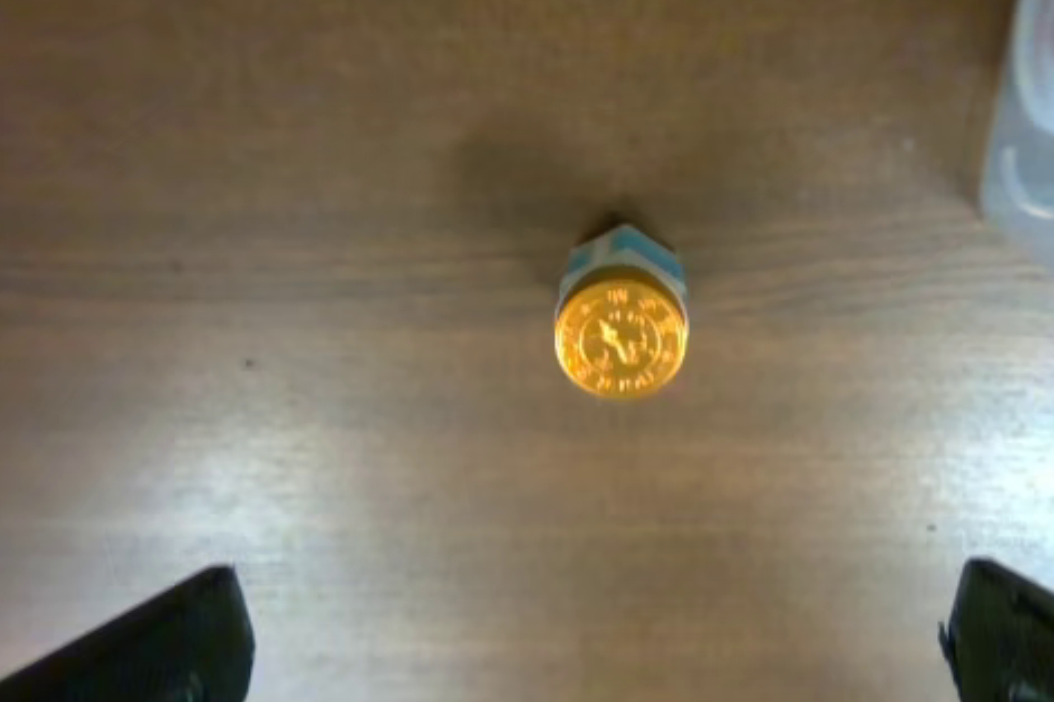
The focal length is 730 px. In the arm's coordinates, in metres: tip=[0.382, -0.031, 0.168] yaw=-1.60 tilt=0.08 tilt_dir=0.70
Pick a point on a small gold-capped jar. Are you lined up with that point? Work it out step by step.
Small gold-capped jar: at (620, 318)
Going straight down, the gripper lands at: (626, 294)
Offset right in the image ≈ -0.001 m
Offset up in the image ≈ -0.008 m
Image right, in the arm's axes = (cos(yaw), sin(yaw)) = (cos(-1.60), sin(-1.60)) = (-0.029, -1.000)
Image up, in the arm's axes = (-sin(yaw), cos(yaw)) = (1.000, -0.029)
Move = offset right × image right + offset up × image up = -0.001 × (-0.029, -1.000) + (-0.008) × (1.000, -0.029) = (-0.008, 0.001) m
Goal = tip + move = (0.382, -0.031) + (-0.008, 0.001) = (0.374, -0.030) m
Length of the move = √((-0.008)² + 0.001²) = 0.008 m
Lined up (within 0.02 m)? 0.008 < 0.02, so yes
